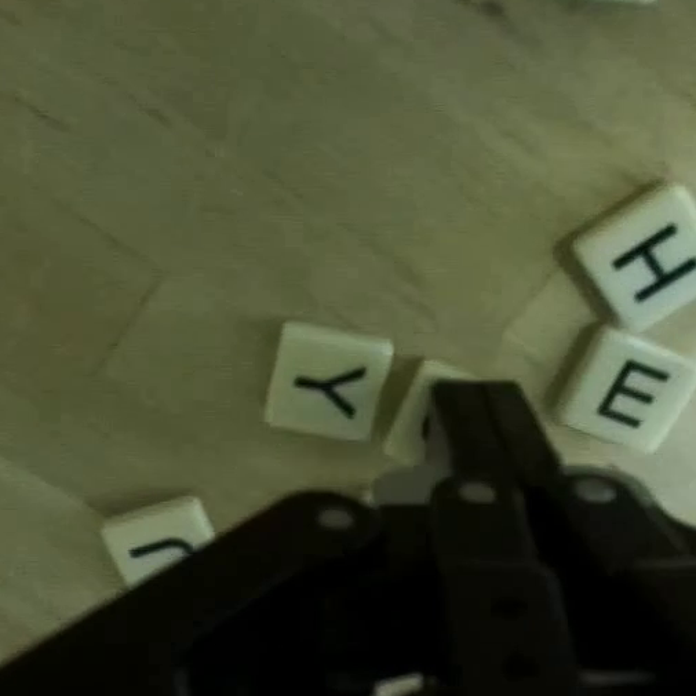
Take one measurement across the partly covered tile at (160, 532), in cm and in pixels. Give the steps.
True span ~ 1.9 cm
Opposite edges: (110, 556), (205, 513)
Span in pixels = sqrt((205 - 110)**2 + (556 - 513)**2) = 104 px
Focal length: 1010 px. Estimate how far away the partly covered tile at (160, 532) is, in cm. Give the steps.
Distance = focal length * true span / span in pixels = 1010 * 1.9 / 104 = 18.5 cm
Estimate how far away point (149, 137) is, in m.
0.16
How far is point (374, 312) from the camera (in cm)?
16.9
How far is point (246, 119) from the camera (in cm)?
15.6
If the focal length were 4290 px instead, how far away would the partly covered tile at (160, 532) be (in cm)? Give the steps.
Distance = focal length * true span / span in pixels = 4290 * 1.9 / 104 = 78.4 cm
